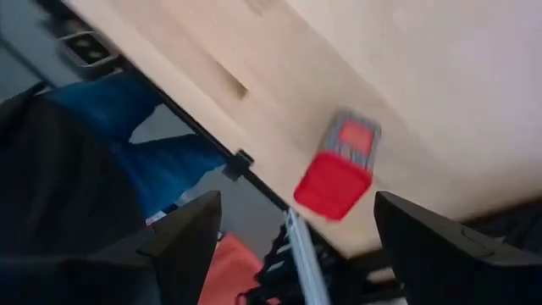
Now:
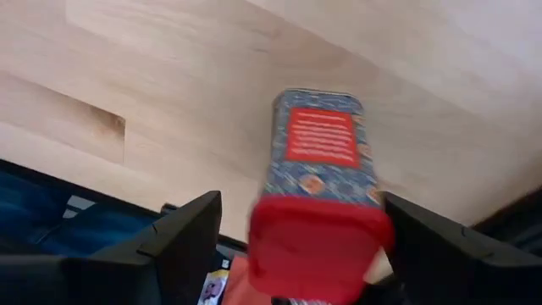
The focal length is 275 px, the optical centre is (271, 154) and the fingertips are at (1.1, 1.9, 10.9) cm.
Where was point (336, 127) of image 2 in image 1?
[364, 135]
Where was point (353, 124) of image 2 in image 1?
[373, 137]
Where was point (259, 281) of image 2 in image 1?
[301, 191]
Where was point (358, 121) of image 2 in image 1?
[376, 137]
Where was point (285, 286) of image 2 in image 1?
[313, 198]
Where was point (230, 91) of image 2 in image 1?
[315, 97]
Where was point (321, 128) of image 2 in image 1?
[357, 132]
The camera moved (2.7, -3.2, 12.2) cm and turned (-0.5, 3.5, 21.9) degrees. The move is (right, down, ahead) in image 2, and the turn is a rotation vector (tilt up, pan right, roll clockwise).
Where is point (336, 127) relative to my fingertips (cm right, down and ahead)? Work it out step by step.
In image 1: (364, 135)
Lens distortion: small
With the camera's turn undone = (364, 135) rotated by (0.5, -3.5, -21.9) degrees = (332, 103)
Shift in y = 103 - 127 = -24 px
Pixels from centre = 103 - 154 = -51 px
Depth = (focal length · move down - pixels from centre · move ahead) / shift = (275 · (-3.2) - (-51) · 12.2) / (-24) = (-880 - (-622.2)) / (-24) = -257.8 / (-24) = 10.7 cm
Right of the camera = (x - centre x) · depth / focal length = (336 - 271) · 10.7 / 275 = 2.5 cm
Down from the camera = (y - centre y) · depth / focal length = (127 - 154) · 10.7 / 275 = -1.1 cm
Offset = (right, down, depth) - fingertips = (2.5, -1.1, 10.7) - (1.1, 1.9, 10.9) = (1.4, -3.0, -0.2) cm
Between the fingers? no
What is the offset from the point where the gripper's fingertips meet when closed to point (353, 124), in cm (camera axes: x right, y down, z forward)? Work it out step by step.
In image 1: (373, 137)
Lens distortion: small
With the camera's turn undone = (373, 137) rotated by (0.5, -3.5, -21.9) degrees = (341, 102)
Shift in y = 102 - 124 = -22 px
Pixels from centre = 102 - 154 = -52 px
Depth = (focal length · move down - pixels from centre · move ahead) / shift = (275 · (-3.2) - (-52) · 12.2) / (-22) = (-880 - (-634.4)) / (-22) = -245.6 / (-22) = 11.2 cm
Right of the camera = (x - centre x) · depth / focal length = (353 - 271) · 11.2 / 275 = 3.3 cm
Down from the camera = (y - centre y) · depth / focal length = (124 - 154) · 11.2 / 275 = -1.2 cm
Offset = (right, down, depth) - fingertips = (3.3, -1.2, 11.2) - (1.1, 1.9, 10.9) = (2.2, -3.1, 0.3) cm
Between the fingers? no
